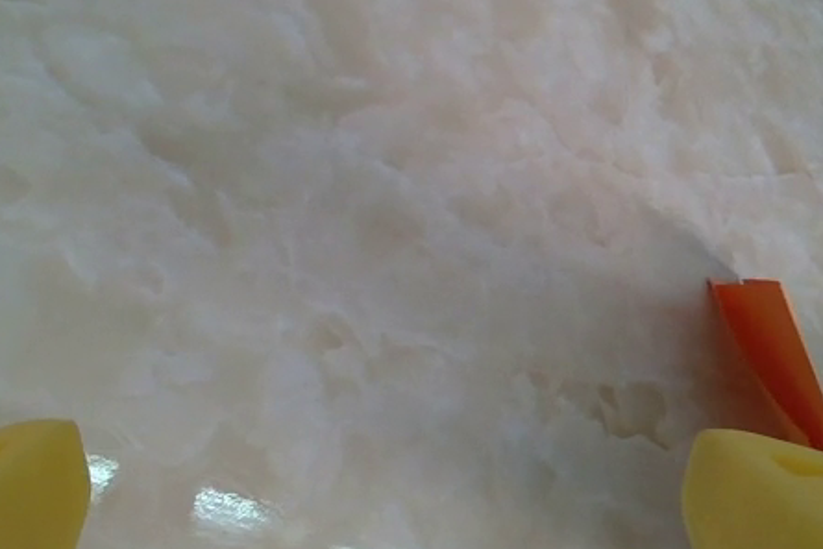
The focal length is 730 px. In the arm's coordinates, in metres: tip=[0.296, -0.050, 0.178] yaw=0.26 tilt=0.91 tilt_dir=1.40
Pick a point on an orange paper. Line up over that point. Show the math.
Orange paper: at (757, 313)
Where the gripper would land: (136, 456)
Error right in the image: about 0.272 m
Error up in the image: about 0.066 m
Image right, in the arm's axes = (cos(yaw), sin(yaw)) = (cos(0.26), sin(0.26)) = (0.966, 0.257)
Image up, in the arm's axes = (-sin(yaw), cos(yaw)) = (-0.257, 0.966)
Move = error right * image right + error up * image up = 0.272 * (0.966, 0.257) + 0.066 * (-0.257, 0.966) = (0.246, 0.134) m
Goal = tip + move = (0.296, -0.050) + (0.246, 0.134) = (0.542, 0.084) m
Distance to move = sqrt(0.246^2 + 0.134^2) = 0.280 m
Lined up before the move (within 0.02 m)? 0.280 >= 0.02, so no
